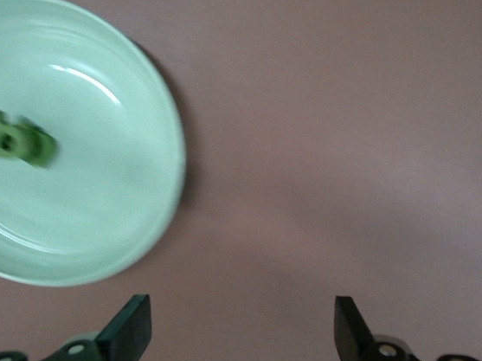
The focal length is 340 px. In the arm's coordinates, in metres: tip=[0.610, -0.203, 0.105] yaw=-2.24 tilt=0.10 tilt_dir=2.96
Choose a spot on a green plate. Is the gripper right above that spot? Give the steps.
Green plate: pixel (161, 108)
Where the gripper would land: (244, 241)
Offset right in the picture ≈ -0.056 m
Offset up in the picture ≈ 0.106 m
Picture right, in the arm's axes = (cos(yaw), sin(yaw)) = (cos(-2.24), sin(-2.24)) = (-0.620, -0.784)
Picture up, in the arm's axes = (-sin(yaw), cos(yaw)) = (0.784, -0.620)
Move = offset right · picture right + offset up · picture up = -0.056 · (-0.620, -0.784) + 0.106 · (0.784, -0.620) = (0.118, -0.022) m
Target = tip + move = (0.610, -0.203) + (0.118, -0.022) = (0.728, -0.225) m
Length of the move = √(0.118² + (-0.022)²) = 0.120 m
Lined up (within 0.02 m)? 0.120 ≥ 0.02, so no
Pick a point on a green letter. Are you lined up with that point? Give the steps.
Green letter: pixel (18, 139)
Where the gripper would land: (244, 241)
Offset right in the picture ≈ -0.154 m
Offset up in the picture ≈ 0.087 m
Picture right, in the arm's axes = (cos(yaw), sin(yaw)) = (cos(-2.24), sin(-2.24)) = (-0.620, -0.784)
Picture up, in the arm's axes = (-sin(yaw), cos(yaw)) = (0.784, -0.620)
Move = offset right · picture right + offset up · picture up = -0.154 · (-0.620, -0.784) + 0.087 · (0.784, -0.620) = (0.164, 0.067) m
Target = tip + move = (0.610, -0.203) + (0.164, 0.067) = (0.774, -0.136) m
Length of the move = √(0.164² + 0.067²) = 0.177 m
Lined up (within 0.02 m)? 0.177 ≥ 0.02, so no
